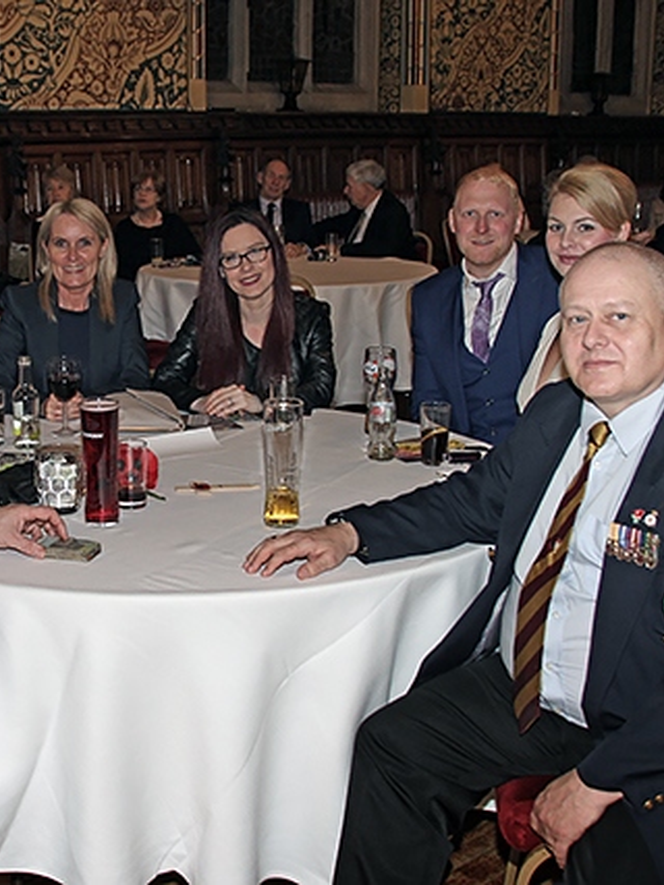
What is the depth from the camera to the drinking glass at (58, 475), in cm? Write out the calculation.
Edge pixels: (60, 443), (60, 514)
Real size across the view ≈ 14.2 cm
Apparent size = 514 - 443 = 71 px
Focal length ≈ 1340 px
Depth = focal length · real size / apparent size = 1340 · 14.2 / 71 = 268.0 cm
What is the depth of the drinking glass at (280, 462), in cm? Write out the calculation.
Edge pixels: (282, 398), (282, 528)
Real size across the view ≈ 25.2 cm
Apparent size = 528 - 398 = 130 px
Depth = focal length · real size / apparent size = 1340 · 25.2 / 130 = 259.8 cm
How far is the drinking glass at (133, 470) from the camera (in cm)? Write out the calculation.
Edge pixels: (132, 440), (132, 509)
Real size across the view ≈ 14.2 cm
Apparent size = 509 - 440 = 69 px
Depth = focal length · real size / apparent size = 1340 · 14.2 / 69 = 275.8 cm
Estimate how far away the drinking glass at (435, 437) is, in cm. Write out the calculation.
Edge pixels: (435, 401), (435, 466)
Real size across the view ≈ 14.6 cm
Apparent size = 466 - 401 = 65 px
Depth = focal length · real size / apparent size = 1340 · 14.6 / 65 = 301.0 cm
